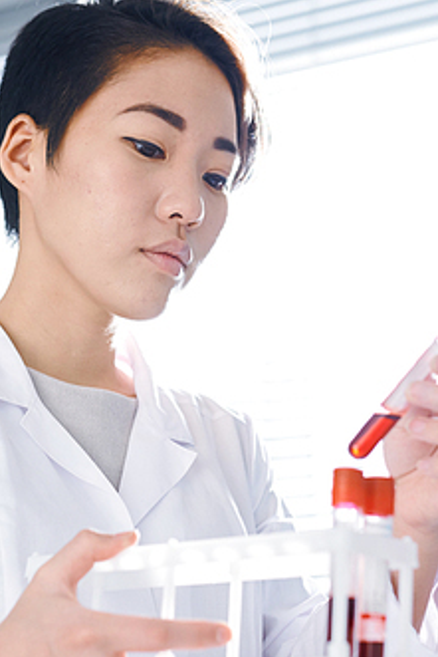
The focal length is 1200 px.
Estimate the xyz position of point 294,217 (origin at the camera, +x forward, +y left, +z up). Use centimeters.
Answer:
(225, -14, 21)

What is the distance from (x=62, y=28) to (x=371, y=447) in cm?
59

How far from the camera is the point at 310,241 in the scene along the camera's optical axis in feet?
7.31

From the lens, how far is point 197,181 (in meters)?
1.07

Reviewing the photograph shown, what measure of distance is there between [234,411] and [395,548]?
2.30 ft

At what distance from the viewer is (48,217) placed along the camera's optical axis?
1117 mm

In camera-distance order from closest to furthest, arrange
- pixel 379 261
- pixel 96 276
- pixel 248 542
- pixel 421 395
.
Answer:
pixel 248 542
pixel 421 395
pixel 96 276
pixel 379 261

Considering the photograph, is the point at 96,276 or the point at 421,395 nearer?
the point at 421,395

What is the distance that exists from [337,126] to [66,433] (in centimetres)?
136

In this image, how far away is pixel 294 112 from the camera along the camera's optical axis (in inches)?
90.8

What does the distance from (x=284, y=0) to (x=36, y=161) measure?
1.31m

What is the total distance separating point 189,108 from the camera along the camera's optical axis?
3.58 ft

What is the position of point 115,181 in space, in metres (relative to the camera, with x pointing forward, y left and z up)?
(1.05, 0.09, 0.13)

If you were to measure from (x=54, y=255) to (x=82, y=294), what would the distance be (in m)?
0.05

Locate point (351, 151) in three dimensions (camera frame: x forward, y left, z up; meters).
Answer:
(2.24, -0.24, 0.32)

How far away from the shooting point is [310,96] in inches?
90.4

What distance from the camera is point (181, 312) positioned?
2.28 meters

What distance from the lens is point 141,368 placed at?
3.93 ft

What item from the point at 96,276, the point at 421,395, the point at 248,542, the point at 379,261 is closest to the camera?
the point at 248,542

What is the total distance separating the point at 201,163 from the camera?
108 centimetres

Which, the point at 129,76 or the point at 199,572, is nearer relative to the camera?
the point at 199,572

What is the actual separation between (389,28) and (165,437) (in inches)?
53.5

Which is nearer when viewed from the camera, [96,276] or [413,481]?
[413,481]
